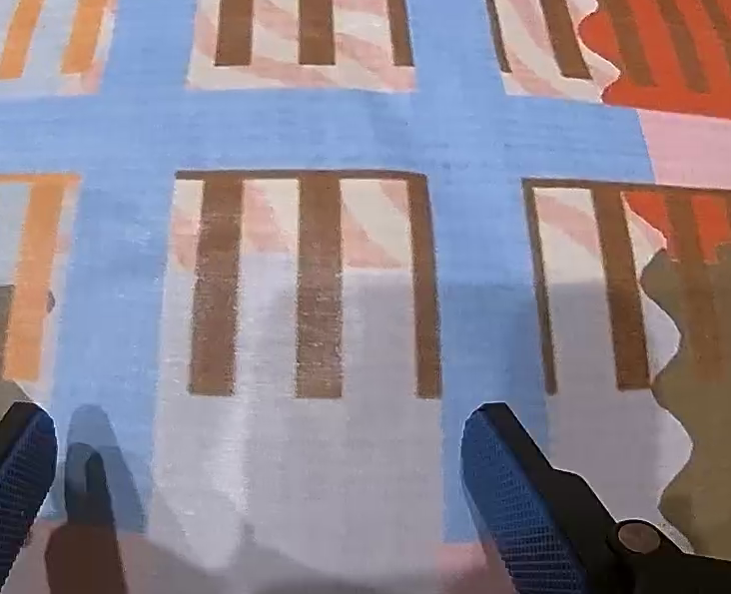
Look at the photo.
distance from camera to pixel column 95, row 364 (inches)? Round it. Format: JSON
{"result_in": 5}
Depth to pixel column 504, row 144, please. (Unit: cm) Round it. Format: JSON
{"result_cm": 16}
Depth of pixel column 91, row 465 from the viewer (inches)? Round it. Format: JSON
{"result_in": 5}
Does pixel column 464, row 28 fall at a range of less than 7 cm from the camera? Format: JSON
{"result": false}
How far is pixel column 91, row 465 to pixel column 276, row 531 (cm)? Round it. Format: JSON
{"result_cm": 4}
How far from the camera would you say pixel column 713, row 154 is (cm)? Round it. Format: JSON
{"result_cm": 16}
